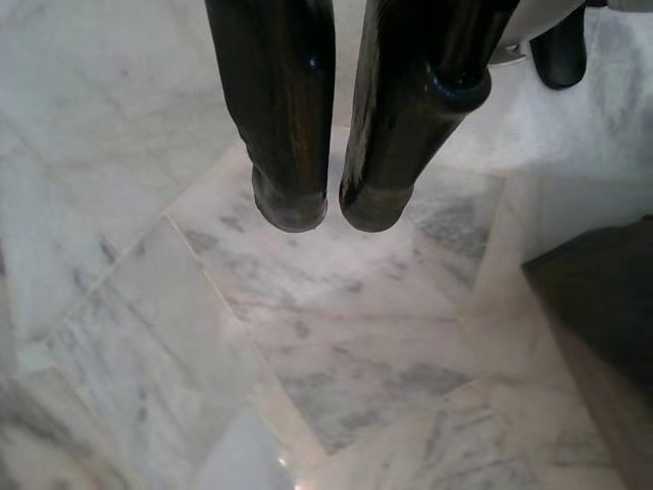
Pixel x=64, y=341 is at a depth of 0.709 m.
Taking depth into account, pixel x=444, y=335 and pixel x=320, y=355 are 0.206 m apart.
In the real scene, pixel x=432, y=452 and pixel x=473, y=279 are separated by 0.311 m, point to point.
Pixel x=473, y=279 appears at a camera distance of 0.646 m.
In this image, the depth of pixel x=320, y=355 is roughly 0.677 m.
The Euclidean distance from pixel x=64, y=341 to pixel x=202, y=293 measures 0.273 m.
